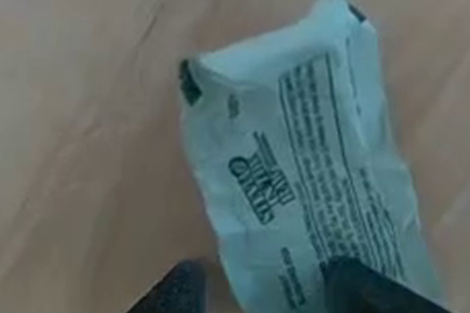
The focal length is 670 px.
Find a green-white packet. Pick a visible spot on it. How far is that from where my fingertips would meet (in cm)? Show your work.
Where the fingertips would meet: at (263, 279), depth ≈ 11.0 cm
Green-white packet: at (299, 167), depth ≈ 9.8 cm
Ahead = object depth - fingertip depth = 9.8 - 11.0 = -1.2 cm
Right of the fingertips ≈ 0.4 cm
Down from the fingertips ≈ -1.8 cm
Distance = √(ahead² + right² + down²) = √((-1.2)² + 0.4² + (-1.8)²) = 2.2 cm
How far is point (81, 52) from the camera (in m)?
0.10
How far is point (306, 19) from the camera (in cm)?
9.9
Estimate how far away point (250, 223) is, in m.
0.10
